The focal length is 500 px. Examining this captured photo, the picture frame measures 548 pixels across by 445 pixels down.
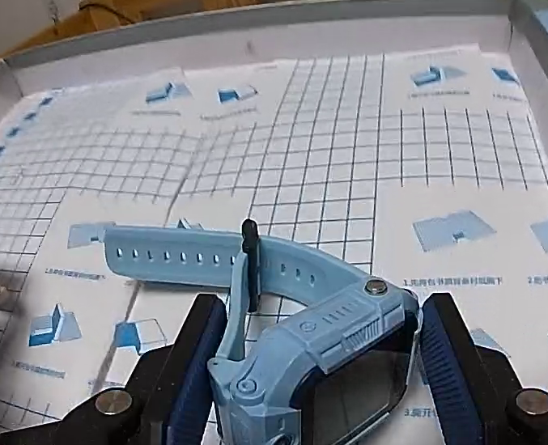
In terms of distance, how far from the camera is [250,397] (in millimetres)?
91

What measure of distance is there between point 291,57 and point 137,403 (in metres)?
0.227

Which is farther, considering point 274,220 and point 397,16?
point 397,16

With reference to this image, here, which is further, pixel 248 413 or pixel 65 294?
pixel 65 294

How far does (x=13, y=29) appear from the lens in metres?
1.227

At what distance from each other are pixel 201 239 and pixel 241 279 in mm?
23

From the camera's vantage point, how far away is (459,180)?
0.179 m

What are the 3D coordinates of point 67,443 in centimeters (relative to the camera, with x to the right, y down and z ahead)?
(-3.3, 3.5, 6.8)

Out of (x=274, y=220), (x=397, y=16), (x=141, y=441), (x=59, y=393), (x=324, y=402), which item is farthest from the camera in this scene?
(x=397, y=16)

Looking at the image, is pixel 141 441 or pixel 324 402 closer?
pixel 141 441

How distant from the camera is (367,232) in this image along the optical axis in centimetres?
17.5

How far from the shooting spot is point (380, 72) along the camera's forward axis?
23.8 cm

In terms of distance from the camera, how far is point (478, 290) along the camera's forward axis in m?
0.148

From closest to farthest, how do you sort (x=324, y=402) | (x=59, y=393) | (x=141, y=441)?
(x=141, y=441) < (x=324, y=402) < (x=59, y=393)

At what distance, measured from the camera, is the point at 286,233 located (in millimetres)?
183

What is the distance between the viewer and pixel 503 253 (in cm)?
15.4

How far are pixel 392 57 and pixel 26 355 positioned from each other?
22.4 cm

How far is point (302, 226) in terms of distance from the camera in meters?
0.184

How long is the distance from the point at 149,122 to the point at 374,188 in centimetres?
13.1

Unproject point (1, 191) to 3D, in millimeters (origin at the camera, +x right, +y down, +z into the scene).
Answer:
(-154, -14, 250)

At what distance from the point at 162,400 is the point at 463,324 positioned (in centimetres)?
6.0

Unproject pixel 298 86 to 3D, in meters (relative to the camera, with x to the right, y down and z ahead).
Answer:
(0.012, -0.069, 0.247)

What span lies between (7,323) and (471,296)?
18.0 cm
